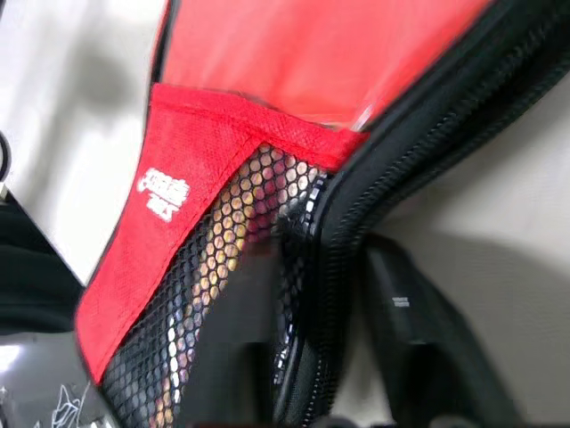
Query: Check whether the distance from the camera to the point at 166,38 is below 20 cm. Write 1 for yes and 0 for no.
Result: 1
Query: Compare the depth of the point at 200,120 and the point at 305,109. Which is farther?
Result: point at 200,120
Query: Estimate the distance between the camera and the point at 370,102. Report lengths in centimetres. No need to be exact.
Result: 9
Query: Report the depth value at the point at 141,394. Report lengths in centimetres. No need to be exact.
Result: 13
Query: From the camera, how far is the point at 192,284 (centimetres)? No need to be exact.
Result: 12
Query: Depth estimate for the point at 101,51, please. Report lengths in centimetres. No need to be exact.
Result: 25
